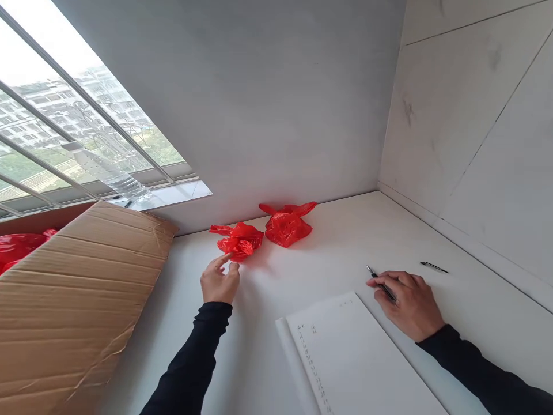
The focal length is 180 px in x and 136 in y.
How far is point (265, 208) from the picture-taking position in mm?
563

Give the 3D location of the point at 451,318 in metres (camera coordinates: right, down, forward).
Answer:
(0.281, 0.235, 0.263)

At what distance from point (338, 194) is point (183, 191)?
530 mm

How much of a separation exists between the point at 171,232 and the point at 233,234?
0.207 m

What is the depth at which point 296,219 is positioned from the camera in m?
0.452

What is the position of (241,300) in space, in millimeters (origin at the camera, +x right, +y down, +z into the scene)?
(-73, 263, 400)

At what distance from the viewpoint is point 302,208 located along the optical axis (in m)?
0.486

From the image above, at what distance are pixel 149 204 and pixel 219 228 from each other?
0.261m

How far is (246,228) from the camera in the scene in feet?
1.682

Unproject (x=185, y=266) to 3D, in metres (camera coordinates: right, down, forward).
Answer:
(-0.274, 0.238, 0.593)

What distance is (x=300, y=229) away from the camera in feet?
1.505

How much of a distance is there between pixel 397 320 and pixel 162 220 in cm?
62.4

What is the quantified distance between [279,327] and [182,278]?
35.2 centimetres

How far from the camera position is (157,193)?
665 mm

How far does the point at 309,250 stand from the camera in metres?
0.604

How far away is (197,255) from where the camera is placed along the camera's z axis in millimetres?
641

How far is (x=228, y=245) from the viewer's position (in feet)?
1.498
